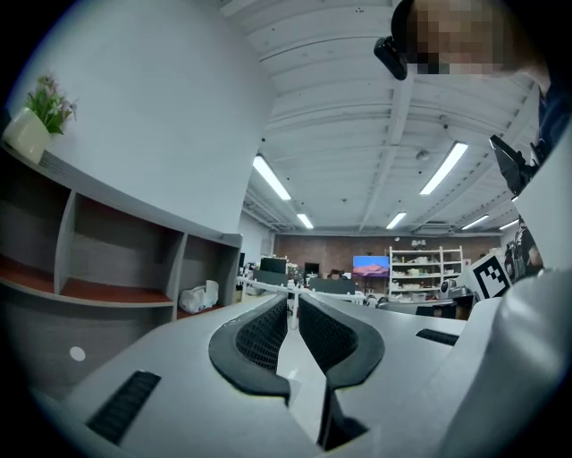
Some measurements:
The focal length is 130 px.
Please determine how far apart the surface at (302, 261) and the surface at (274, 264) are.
Approx. 2.48 m
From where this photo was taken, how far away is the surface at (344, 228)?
Approx. 4.81 m
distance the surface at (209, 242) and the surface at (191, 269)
Approx. 0.14 m
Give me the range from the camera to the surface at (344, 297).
Approx. 2.03 m
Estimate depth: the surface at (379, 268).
Approx. 3.98 m
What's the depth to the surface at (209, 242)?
Approx. 0.56 m
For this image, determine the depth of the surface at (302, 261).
Approx. 5.07 m
